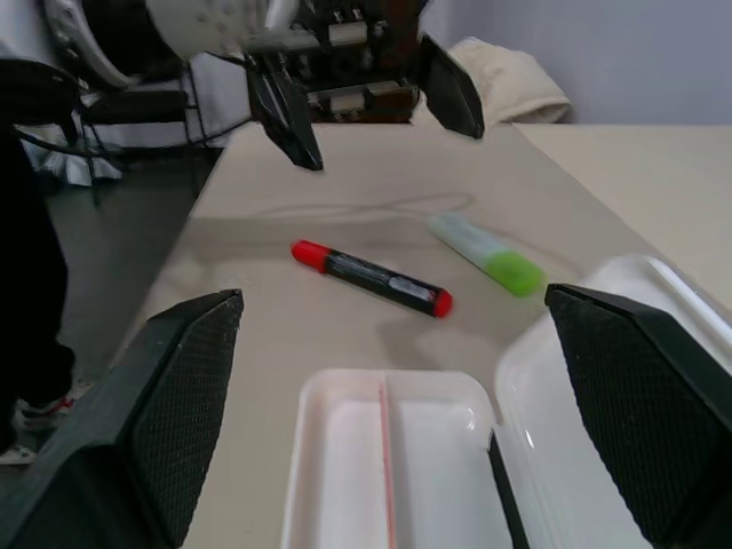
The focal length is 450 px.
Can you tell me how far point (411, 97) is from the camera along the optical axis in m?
0.259

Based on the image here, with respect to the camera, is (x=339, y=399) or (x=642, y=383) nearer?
(x=642, y=383)

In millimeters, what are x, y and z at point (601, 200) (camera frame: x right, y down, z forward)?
(244, -76, 456)

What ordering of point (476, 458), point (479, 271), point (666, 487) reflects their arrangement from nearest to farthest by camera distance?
point (666, 487), point (476, 458), point (479, 271)

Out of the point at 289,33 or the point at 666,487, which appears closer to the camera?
the point at 666,487

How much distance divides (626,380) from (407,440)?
151mm

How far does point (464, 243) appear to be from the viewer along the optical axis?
13.75 inches

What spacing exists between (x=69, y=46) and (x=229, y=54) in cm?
8.7

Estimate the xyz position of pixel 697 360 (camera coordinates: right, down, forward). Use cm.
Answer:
(4.9, 1.3, 6.6)

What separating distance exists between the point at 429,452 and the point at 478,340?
87 mm

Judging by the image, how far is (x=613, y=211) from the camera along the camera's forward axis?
43.8cm

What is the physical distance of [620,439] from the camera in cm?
7.5

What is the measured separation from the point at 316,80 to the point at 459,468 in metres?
0.200

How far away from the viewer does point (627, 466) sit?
0.073m

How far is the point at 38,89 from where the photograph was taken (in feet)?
0.824

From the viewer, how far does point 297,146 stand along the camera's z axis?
0.644 feet

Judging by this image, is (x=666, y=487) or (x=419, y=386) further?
(x=419, y=386)

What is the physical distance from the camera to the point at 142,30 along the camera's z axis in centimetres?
25.0

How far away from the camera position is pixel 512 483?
7.62 inches

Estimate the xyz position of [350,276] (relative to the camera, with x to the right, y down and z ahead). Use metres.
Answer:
(-0.007, 0.001, 0.311)

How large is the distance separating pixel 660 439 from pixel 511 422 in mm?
153

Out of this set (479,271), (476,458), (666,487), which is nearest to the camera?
(666,487)

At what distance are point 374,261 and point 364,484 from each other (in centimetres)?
18.1
